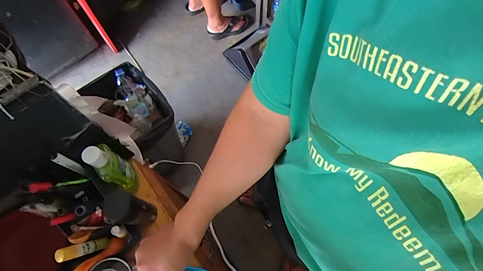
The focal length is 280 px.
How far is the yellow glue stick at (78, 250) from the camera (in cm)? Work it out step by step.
Edge pixels: (54, 257), (109, 241)
Physical size: about 10.3 cm
Size in the image = sqrt((109 - 54)^2 + (257 - 241)^2) = 57 px
Depth = focal length * physical size / size in the image = 280 * 10.3 / 57 = 50.6 cm
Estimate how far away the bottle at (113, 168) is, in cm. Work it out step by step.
Edge pixels: (85, 148), (138, 188)
Physical size: about 12.9 cm
Size in the image = sqrt((138 - 85)^2 + (188 - 148)^2) = 66 px
Depth = focal length * physical size / size in the image = 280 * 12.9 / 66 = 54.7 cm
